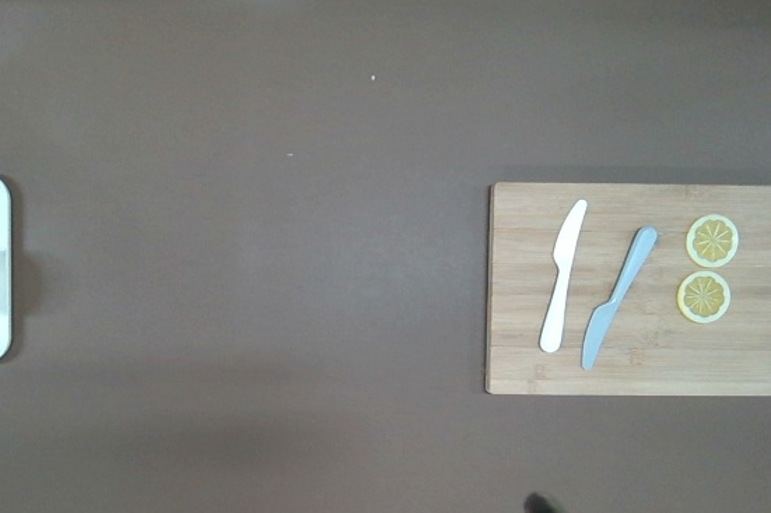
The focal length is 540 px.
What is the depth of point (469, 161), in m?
0.617
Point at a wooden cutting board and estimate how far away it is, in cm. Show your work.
Location: (656, 352)
Endpoints: (628, 393), (630, 185)
Size in pixels = sqrt((630 - 628)**2 + (393 - 185)**2) = 208 px
Physical size ~ 23.7 cm
Depth = focal length * physical size / size in pixels = 540 * 23.7 / 208 = 61.5 cm
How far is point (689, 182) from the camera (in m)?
0.618
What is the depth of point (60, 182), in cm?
61.9
